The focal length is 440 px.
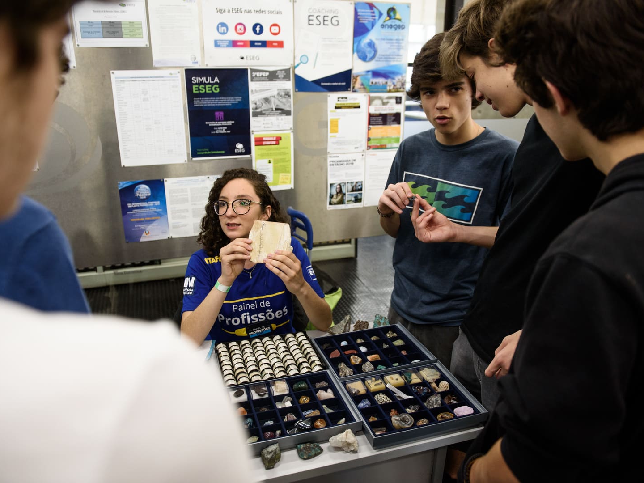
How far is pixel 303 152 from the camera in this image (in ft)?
10.9

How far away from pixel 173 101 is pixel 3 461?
2961mm

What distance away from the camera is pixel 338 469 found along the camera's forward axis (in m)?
1.31

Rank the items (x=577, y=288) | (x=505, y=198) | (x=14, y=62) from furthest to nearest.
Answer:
(x=505, y=198) → (x=577, y=288) → (x=14, y=62)

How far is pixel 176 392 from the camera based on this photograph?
0.35 m

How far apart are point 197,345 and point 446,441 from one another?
103cm

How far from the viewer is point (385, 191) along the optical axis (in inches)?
81.0

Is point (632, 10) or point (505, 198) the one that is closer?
point (632, 10)

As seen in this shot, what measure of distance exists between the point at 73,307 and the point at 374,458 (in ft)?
3.42

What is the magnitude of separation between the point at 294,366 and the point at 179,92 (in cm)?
214

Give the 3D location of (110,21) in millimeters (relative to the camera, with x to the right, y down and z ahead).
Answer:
(-1332, -1386, 2707)

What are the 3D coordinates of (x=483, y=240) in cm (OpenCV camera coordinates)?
(68, 0, 186)

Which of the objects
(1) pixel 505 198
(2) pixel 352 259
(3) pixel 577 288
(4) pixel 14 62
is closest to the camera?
(4) pixel 14 62

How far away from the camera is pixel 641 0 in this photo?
30.0 inches

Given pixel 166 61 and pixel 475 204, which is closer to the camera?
pixel 475 204

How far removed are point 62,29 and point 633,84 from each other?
0.87m

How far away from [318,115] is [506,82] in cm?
197

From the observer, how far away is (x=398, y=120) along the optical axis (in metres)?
3.49

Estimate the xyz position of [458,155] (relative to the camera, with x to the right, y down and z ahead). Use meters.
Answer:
(0.63, -0.40, 2.02)

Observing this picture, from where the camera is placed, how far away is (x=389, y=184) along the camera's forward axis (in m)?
2.17

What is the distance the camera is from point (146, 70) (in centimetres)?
283

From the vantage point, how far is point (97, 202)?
2.97 meters

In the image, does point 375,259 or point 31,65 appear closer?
point 31,65
